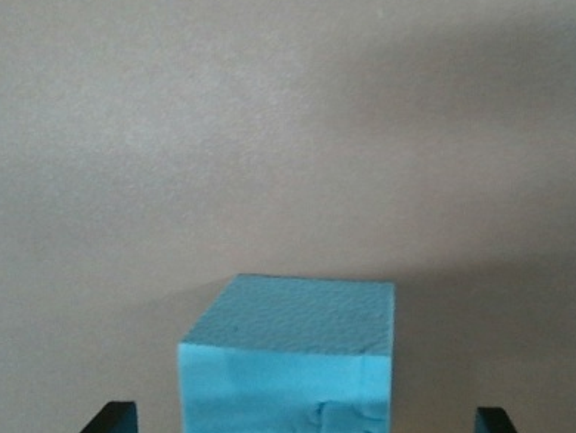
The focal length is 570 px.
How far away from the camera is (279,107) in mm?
201

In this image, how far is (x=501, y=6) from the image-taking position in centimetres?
18.0

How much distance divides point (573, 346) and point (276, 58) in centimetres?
14.7

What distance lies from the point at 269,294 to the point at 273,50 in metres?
0.083

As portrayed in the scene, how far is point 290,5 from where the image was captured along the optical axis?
0.193m

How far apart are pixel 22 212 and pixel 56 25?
7.1 cm

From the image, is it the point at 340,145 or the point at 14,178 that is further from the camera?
the point at 14,178

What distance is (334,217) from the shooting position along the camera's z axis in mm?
205

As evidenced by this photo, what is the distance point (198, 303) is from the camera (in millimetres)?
223

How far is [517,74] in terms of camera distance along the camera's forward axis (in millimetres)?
183

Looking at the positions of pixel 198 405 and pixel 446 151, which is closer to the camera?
pixel 198 405

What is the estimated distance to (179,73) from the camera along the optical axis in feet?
0.672

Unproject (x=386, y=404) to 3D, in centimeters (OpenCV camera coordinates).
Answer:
(2.7, 5.1, 15.4)

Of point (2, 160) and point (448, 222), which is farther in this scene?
point (2, 160)

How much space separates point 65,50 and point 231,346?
125mm

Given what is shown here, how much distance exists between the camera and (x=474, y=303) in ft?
0.663

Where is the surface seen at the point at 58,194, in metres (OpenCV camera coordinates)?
(-0.086, -0.008, 0.224)
